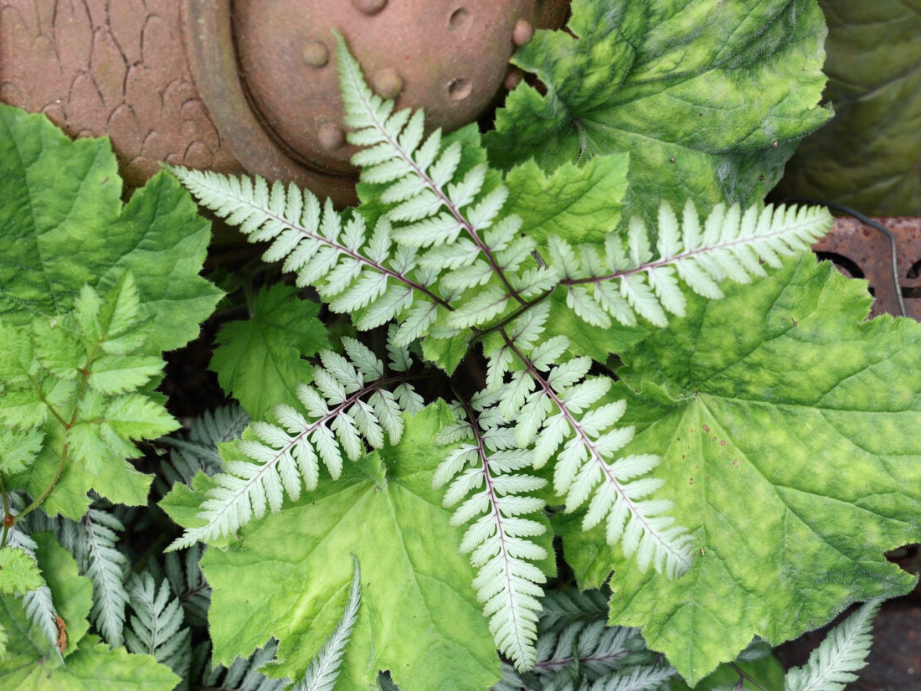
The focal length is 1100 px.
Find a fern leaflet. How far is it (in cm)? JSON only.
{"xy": [681, 258], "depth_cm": 36.2}
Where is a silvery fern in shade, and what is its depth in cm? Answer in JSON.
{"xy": [498, 523], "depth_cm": 40.9}
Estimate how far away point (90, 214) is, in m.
0.40
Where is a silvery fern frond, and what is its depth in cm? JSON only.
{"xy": [439, 203], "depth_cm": 38.4}
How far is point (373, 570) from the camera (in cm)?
44.6
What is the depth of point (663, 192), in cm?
44.1
